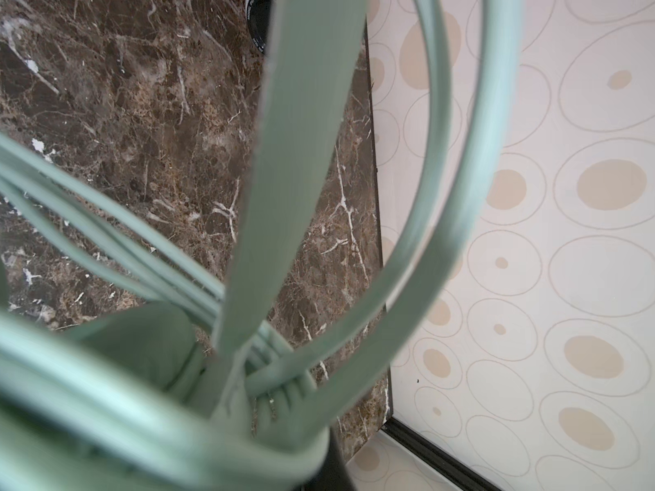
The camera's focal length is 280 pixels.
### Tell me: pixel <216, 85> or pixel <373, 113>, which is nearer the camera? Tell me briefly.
Pixel <216, 85> is closer to the camera.

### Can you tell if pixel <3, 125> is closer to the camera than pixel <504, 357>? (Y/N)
Y

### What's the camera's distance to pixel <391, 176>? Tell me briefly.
It's 0.579 metres away.

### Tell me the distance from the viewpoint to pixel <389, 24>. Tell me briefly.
That's 0.509 metres.

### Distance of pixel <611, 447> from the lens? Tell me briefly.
0.432 metres, roughly.

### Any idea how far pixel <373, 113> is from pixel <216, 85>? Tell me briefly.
About 0.340 metres.

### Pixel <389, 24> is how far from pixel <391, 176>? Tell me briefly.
approx 0.254 metres

